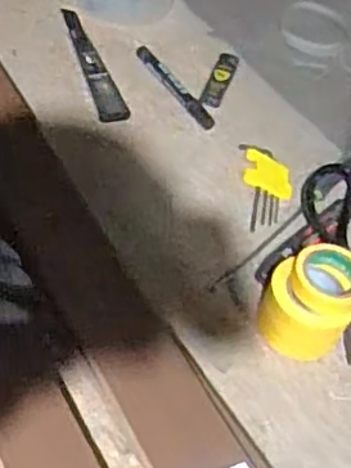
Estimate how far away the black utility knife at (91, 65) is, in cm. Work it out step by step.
Edge pixels: (74, 11), (115, 122)
Physical size across the view ≈ 12.8 cm
Apparent size = sqrt((115 - 74)^2 + (122 - 11)^2) = 118 px
Focal length ≈ 720 px
Depth = focal length * physical size / apparent size = 720 * 12.8 / 118 = 78.1 cm
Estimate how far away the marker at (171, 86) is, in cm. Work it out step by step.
Edge pixels: (138, 46), (212, 128)
Physical size across the view ≈ 11.6 cm
Apparent size = sqrt((212 - 138)^2 + (128 - 46)^2) = 110 px
Depth = focal length * physical size / apparent size = 720 * 11.6 / 110 = 75.9 cm
